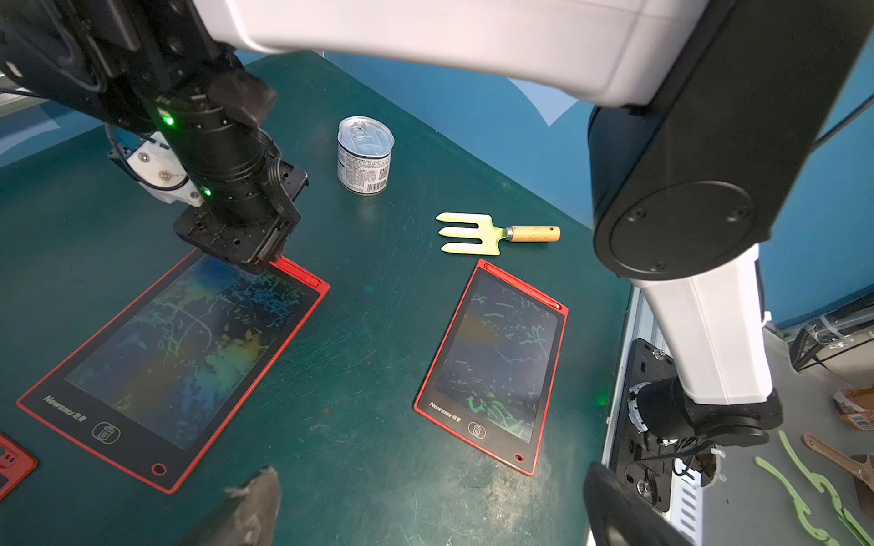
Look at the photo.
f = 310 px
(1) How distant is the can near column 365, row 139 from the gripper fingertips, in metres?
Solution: about 0.395 metres
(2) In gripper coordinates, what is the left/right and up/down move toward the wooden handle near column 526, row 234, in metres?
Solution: right: 0.143 metres, then down: 0.040 metres
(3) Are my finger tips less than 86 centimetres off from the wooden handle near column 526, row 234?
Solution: yes
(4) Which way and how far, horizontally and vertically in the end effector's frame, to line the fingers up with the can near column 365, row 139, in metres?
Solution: left: 0.085 metres, then up: 0.080 metres
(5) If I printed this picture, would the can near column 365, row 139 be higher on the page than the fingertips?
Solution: yes
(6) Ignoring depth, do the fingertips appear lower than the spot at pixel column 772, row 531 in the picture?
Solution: no
